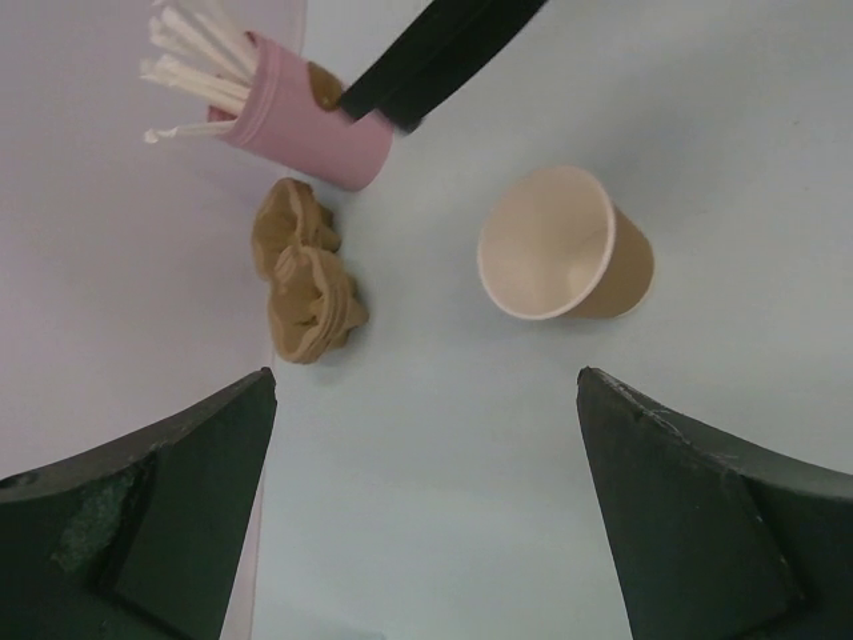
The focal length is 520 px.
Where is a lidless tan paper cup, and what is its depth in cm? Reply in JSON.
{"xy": [561, 252], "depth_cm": 36.4}
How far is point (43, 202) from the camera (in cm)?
52.6
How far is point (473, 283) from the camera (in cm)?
44.0
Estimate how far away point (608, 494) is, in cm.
12.7
